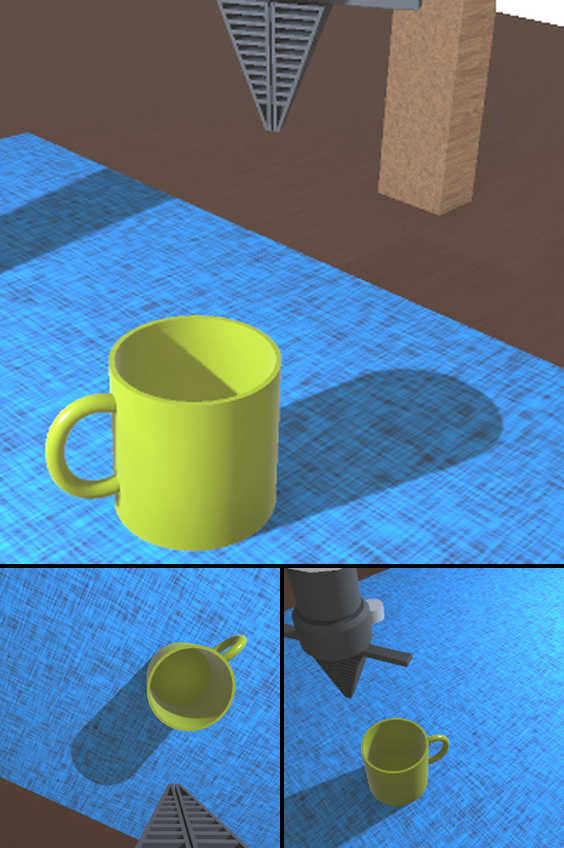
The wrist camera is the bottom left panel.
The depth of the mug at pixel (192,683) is 33.4 centimeters.
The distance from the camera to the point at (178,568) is 29.8 centimeters.
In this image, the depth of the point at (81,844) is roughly 148.8 centimeters.
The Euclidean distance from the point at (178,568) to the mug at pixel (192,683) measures 14.5 centimeters.
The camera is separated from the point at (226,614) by 31.1 centimeters.
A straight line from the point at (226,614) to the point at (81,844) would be 158.8 centimeters long.
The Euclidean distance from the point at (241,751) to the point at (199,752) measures 6.4 centimeters.
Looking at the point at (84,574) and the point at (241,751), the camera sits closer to the point at (84,574).
